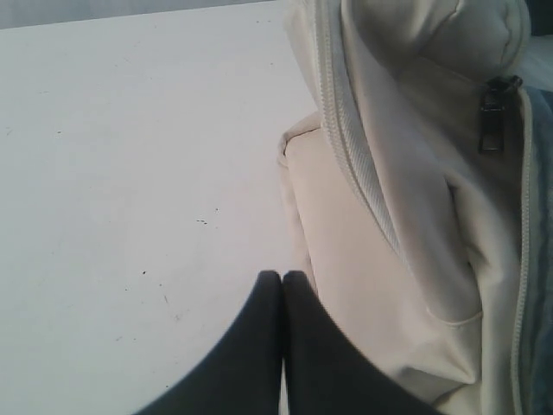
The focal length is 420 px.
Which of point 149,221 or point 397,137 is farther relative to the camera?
point 149,221

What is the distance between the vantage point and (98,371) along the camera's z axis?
247 mm

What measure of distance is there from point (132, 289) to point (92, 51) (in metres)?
0.418

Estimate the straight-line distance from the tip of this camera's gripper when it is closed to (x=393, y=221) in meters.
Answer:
0.058

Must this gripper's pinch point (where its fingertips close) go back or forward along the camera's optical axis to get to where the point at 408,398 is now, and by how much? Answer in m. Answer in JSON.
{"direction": "back", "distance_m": 0.057}

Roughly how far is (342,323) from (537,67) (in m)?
0.277

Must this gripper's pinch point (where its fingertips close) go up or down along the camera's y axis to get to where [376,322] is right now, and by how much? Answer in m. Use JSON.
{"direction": "down", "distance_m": 0.046}

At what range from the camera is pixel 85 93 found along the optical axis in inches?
19.51

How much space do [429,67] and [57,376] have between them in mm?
256

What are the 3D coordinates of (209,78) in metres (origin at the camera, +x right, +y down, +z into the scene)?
(-0.077, -0.130, 0.503)

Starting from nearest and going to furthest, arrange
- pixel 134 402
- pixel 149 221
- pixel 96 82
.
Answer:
pixel 134 402
pixel 149 221
pixel 96 82

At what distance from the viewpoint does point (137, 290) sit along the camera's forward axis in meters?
0.285

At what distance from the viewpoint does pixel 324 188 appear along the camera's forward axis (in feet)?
1.108

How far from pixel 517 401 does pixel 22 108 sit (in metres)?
0.519

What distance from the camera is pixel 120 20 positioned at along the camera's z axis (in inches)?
26.13

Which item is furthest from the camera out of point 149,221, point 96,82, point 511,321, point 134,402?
point 96,82

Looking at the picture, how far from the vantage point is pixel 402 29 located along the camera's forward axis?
0.544 feet

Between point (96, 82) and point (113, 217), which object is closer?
point (113, 217)

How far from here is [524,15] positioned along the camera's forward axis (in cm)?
16.9

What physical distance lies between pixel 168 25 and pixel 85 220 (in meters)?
0.397

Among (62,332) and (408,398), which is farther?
(62,332)

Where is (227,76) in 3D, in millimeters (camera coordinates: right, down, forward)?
(-56, -132, 503)

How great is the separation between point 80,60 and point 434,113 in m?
0.512

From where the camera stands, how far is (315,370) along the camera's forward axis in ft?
0.233

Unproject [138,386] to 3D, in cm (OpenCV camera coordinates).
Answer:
(-7.6, 11.0, 23.8)

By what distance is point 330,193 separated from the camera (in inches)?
13.09

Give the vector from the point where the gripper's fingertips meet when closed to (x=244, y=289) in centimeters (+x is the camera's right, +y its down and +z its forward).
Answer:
(-2.2, 3.4, 16.0)
